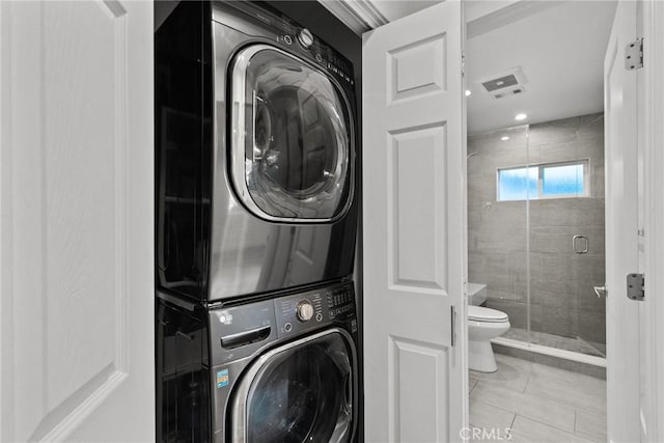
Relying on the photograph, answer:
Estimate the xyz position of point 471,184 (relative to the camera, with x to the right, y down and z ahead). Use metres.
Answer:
(1.68, -0.45, 3.83)

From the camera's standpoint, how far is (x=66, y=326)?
35cm

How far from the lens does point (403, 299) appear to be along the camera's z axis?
1.29 meters

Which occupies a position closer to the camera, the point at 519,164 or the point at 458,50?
the point at 458,50

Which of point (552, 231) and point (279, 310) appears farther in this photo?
point (552, 231)

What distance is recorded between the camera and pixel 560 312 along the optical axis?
10.9 ft

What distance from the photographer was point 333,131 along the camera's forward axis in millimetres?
1225

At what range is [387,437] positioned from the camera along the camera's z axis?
131 cm

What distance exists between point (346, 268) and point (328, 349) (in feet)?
1.03

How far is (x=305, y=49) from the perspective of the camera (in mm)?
1111

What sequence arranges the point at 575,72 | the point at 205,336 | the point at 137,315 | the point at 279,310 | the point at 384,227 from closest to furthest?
the point at 137,315, the point at 205,336, the point at 279,310, the point at 384,227, the point at 575,72

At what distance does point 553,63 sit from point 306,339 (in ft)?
8.05

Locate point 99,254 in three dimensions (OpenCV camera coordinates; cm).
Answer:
(-30, 4, 42)

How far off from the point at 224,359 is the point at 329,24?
1.54 m

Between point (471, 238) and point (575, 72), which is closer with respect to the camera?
point (575, 72)

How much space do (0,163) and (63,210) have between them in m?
0.09

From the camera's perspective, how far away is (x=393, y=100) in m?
1.31

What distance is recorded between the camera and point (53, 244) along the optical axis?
0.32 metres

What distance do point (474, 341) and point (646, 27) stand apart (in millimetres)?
2592

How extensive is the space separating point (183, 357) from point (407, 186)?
0.98 metres

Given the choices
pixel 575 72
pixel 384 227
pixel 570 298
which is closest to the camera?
pixel 384 227

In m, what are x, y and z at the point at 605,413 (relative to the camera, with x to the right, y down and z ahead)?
(1.86, 1.31, 2.17)

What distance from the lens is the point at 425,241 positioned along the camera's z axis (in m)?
1.22
